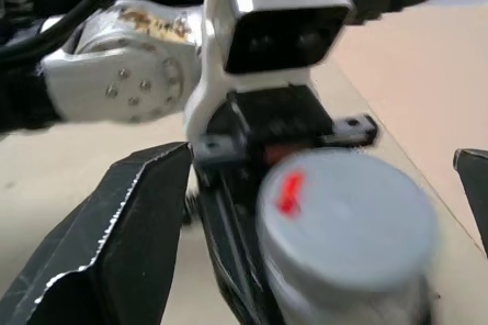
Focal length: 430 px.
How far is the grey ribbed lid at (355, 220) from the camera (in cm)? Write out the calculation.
Physical size ~ 4.3 cm
Endpoints: (259, 216), (436, 224)
Size in the image = sqrt((436 - 259)**2 + (224 - 216)**2) = 177 px
Depth = focal length * physical size / size in the image = 430 * 4.3 / 177 = 10.4 cm
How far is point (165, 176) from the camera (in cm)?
8.3
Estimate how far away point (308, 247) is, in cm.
9.7
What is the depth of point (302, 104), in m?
0.169
